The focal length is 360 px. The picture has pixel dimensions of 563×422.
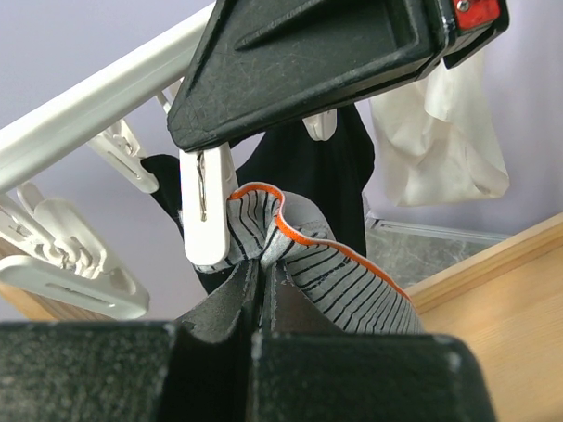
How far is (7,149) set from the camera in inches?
4.47

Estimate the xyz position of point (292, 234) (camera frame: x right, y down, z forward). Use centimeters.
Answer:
(0.4, 0.8, 13.0)

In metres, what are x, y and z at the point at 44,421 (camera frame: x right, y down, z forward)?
(-0.019, 0.017, 0.028)

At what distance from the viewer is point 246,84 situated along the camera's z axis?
0.109m

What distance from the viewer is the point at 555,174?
0.521m

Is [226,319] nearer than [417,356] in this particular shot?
No

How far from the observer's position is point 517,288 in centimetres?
49.9

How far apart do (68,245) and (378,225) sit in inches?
26.39

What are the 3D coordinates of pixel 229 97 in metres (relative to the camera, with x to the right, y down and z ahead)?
(-0.016, -0.034, 0.111)

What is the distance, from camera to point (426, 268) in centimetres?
60.3

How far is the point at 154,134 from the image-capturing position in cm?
45.6

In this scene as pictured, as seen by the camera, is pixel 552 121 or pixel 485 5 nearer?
pixel 485 5

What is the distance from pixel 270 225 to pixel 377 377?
0.108 m

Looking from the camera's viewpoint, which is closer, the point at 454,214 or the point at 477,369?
the point at 477,369

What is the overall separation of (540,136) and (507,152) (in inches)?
1.91

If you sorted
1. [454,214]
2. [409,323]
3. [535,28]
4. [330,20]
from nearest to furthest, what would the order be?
[330,20], [409,323], [535,28], [454,214]

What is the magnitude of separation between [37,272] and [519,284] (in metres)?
0.572

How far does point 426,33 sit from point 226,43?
0.057 meters

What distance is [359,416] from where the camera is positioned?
2.9 centimetres

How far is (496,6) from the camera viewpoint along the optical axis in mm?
78

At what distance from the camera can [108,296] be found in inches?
5.42

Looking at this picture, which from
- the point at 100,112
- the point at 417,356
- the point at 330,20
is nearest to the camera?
the point at 417,356

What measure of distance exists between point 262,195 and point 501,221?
24.12 inches
